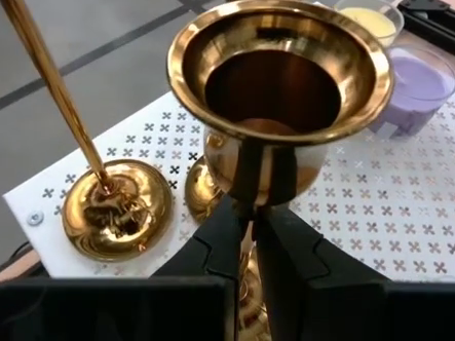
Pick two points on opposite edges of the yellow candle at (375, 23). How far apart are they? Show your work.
Real size ≈ 3.9 cm
Endpoints: (353, 7), (395, 38)
Size in the image = √((395 − 353)² + (38 − 7)²) = 52 px
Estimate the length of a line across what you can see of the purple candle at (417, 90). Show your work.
Real size ≈ 5.7 cm
Endpoints: (406, 136), (428, 51)
Size in the image = √((428 − 406)² + (136 − 51)²) = 88 px
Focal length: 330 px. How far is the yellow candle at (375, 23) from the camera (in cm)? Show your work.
Distance = focal length × real size / size in the image = 330 × 3.9 / 52 = 24.8 cm
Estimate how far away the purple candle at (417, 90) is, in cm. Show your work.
Distance = focal length × real size / size in the image = 330 × 5.7 / 88 = 21.4 cm
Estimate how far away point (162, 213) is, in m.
0.194
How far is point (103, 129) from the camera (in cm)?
160.2
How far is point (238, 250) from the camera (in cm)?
7.0
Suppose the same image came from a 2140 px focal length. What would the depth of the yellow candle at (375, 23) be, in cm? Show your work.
Distance = focal length × real size / size in the image = 2140 × 3.9 / 52 = 160.5 cm
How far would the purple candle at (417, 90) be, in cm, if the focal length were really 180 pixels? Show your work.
Distance = focal length × real size / size in the image = 180 × 5.7 / 88 = 11.7 cm
